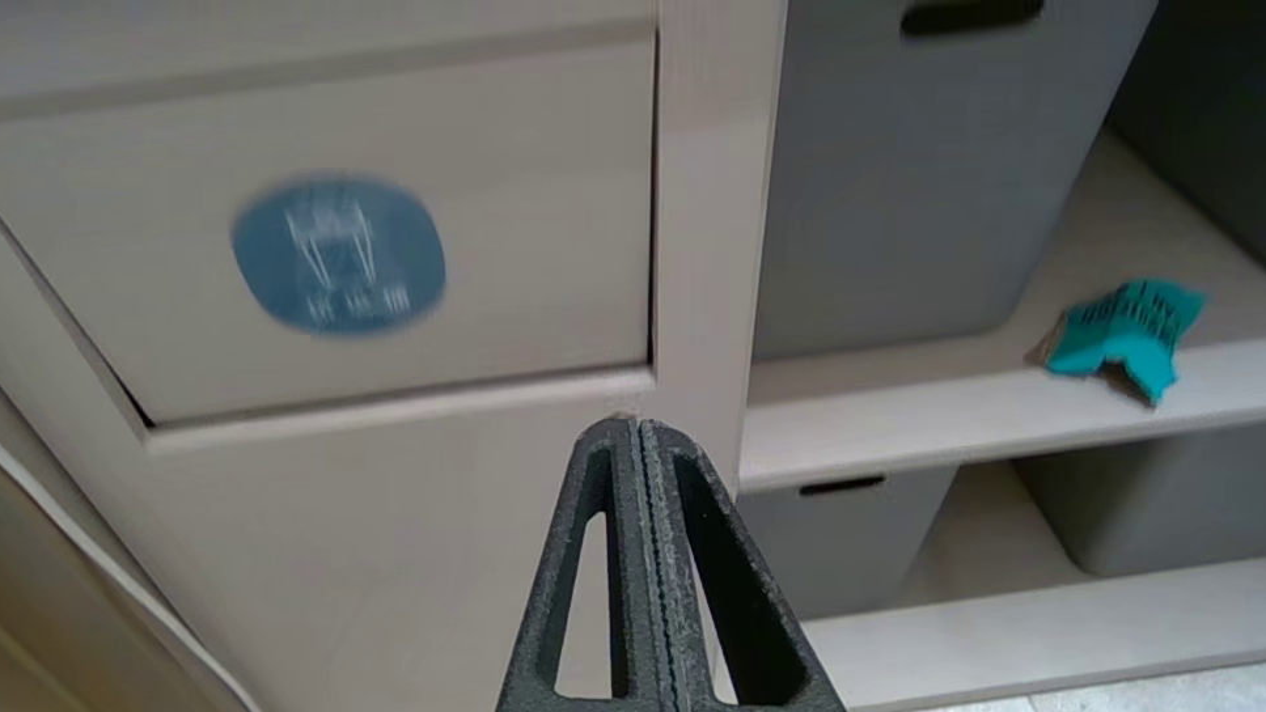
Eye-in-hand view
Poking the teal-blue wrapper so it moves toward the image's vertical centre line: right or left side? right
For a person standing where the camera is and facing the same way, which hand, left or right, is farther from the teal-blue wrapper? left
